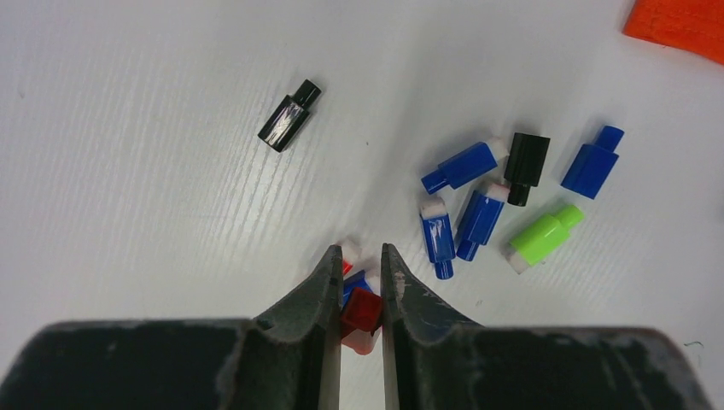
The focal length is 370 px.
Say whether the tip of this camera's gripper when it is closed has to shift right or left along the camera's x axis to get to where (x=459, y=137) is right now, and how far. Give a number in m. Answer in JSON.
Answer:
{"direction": "right", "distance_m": 0.045}

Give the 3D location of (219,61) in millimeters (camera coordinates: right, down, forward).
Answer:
(-67, -65, 166)

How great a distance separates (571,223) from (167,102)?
0.651ft

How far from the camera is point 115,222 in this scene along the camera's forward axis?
18.5cm

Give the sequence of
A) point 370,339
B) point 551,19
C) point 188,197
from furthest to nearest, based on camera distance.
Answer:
1. point 188,197
2. point 551,19
3. point 370,339

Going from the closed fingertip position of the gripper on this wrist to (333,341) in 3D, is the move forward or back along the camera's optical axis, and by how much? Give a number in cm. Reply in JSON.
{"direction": "back", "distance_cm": 6.6}

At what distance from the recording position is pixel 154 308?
0.20 meters

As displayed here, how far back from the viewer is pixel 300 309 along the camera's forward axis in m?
0.08

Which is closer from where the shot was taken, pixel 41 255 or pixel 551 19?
pixel 551 19

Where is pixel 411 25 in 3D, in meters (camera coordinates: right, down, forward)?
(0.019, -0.080, 0.162)

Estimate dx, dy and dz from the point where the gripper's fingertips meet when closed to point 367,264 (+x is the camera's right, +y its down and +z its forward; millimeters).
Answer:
(2, 12, 42)

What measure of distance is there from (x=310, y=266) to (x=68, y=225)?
0.408 ft

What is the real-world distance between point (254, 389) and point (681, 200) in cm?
22.3

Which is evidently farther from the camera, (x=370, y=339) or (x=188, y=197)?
(x=188, y=197)

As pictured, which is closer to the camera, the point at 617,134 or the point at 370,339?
the point at 370,339

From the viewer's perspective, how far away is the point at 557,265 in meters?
0.19

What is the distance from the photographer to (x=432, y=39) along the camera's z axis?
0.16 m

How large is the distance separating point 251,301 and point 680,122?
23.0 centimetres

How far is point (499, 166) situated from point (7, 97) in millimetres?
233

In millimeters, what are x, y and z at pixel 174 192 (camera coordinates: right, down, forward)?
(-96, -7, 181)

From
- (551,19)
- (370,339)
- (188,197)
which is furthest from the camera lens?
(188,197)

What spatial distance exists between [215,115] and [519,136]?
0.14m

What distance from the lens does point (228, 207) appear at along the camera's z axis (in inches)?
7.21

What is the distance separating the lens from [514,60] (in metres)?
0.17

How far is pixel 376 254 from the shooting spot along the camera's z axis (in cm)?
18.9

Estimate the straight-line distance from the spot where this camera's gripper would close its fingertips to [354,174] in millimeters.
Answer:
45

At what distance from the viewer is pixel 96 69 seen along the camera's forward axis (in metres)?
0.17
